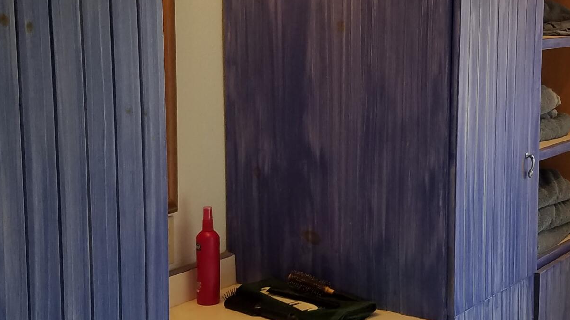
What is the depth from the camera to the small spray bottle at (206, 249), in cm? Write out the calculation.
Opposite edges: (208, 206), (207, 305)
Actual size across the line of sight ≈ 22.6 cm
Size in pixels = √((208 - 207)² + (305 - 206)²) = 99 px
Focal length ≈ 1070 px
Distance = focal length · actual size / size in pixels = 1070 · 22.6 / 99 = 244.3 cm
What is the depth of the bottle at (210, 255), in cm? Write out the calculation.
Opposite edges: (208, 206), (208, 305)
Actual size across the line of sight ≈ 22.5 cm
Size in pixels = 305 - 206 = 99 px
Distance = focal length · actual size / size in pixels = 1070 · 22.5 / 99 = 243.2 cm
